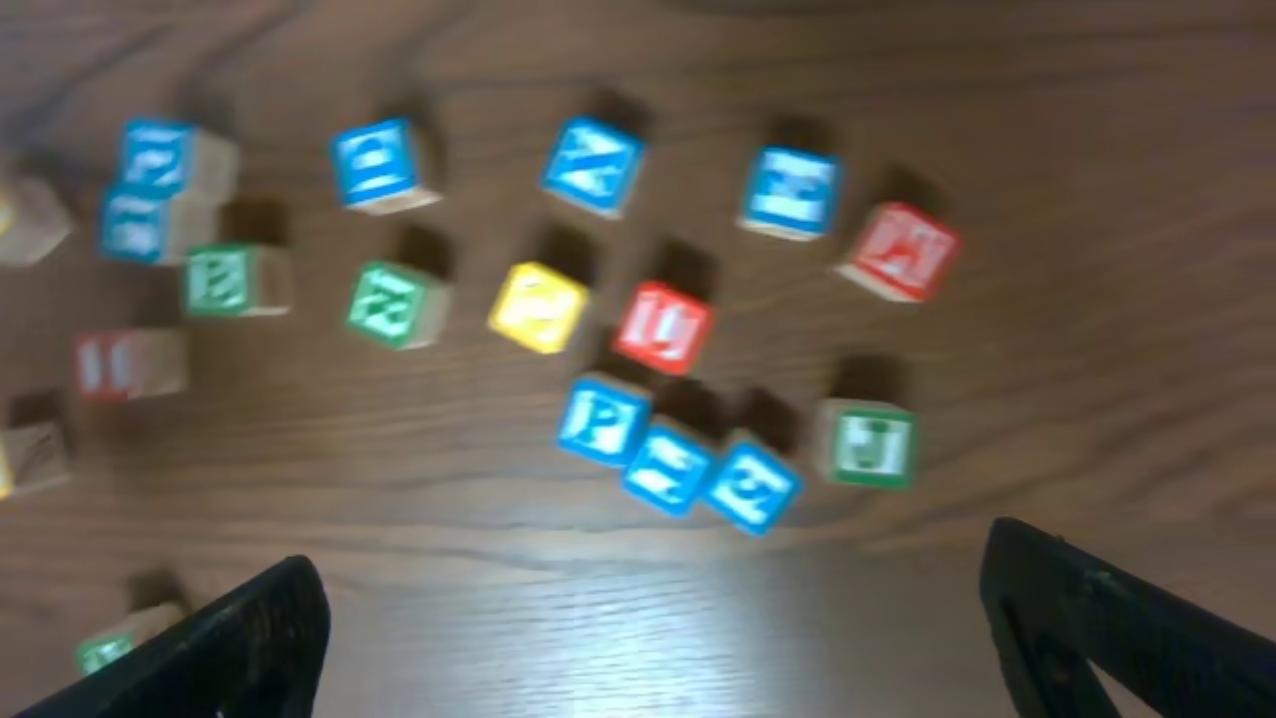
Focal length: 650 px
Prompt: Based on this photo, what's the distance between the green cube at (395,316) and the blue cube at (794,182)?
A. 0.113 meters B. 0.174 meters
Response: B.

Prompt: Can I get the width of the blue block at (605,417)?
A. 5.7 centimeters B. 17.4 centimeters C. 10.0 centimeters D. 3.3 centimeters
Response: D.

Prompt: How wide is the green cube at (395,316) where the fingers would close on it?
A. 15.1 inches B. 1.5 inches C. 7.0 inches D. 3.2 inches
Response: B.

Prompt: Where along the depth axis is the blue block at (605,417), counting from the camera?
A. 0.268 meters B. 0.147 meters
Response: A.

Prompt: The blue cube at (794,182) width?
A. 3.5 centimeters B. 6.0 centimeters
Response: A.

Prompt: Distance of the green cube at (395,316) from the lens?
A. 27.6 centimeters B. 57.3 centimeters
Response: A.

